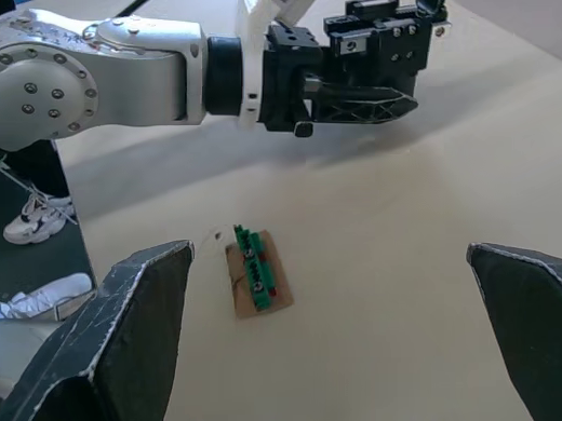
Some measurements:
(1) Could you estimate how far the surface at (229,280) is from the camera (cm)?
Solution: 22.7 cm
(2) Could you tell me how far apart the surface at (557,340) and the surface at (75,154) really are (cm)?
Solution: 31.5 cm
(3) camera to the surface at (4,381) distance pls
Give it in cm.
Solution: 33.7 cm
